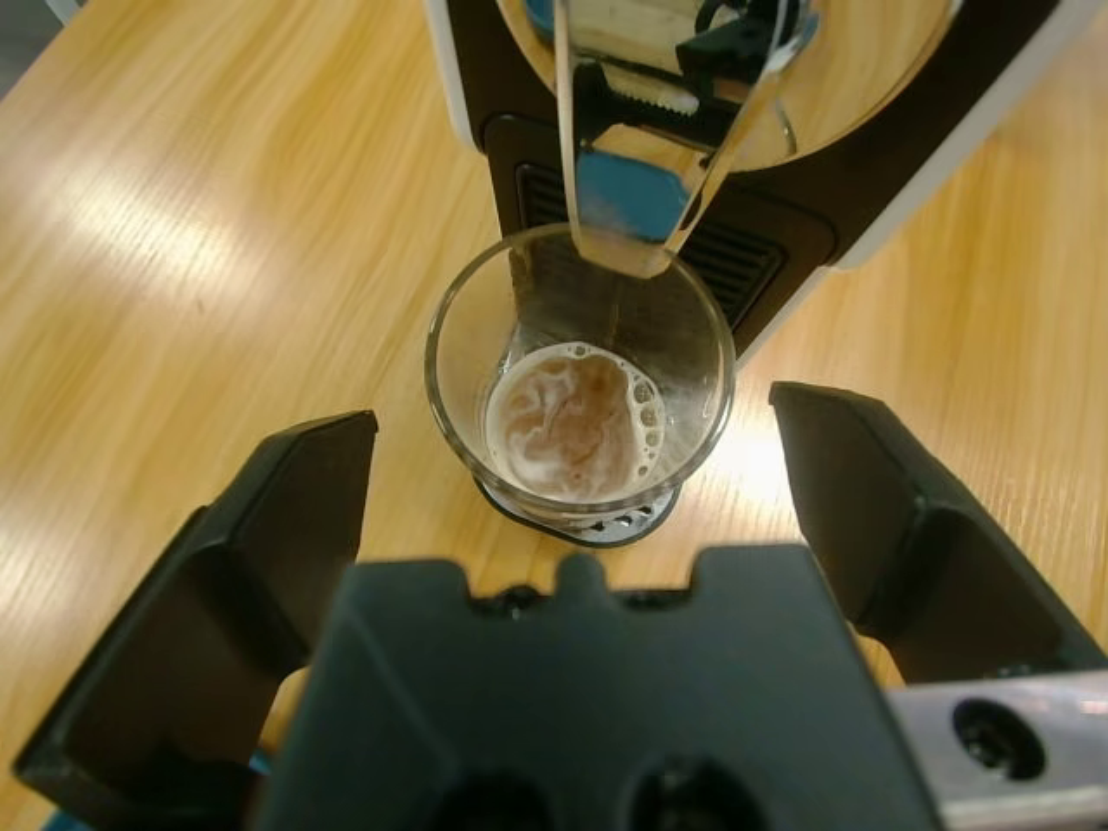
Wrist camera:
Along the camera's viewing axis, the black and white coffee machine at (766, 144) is 0.084 m out.
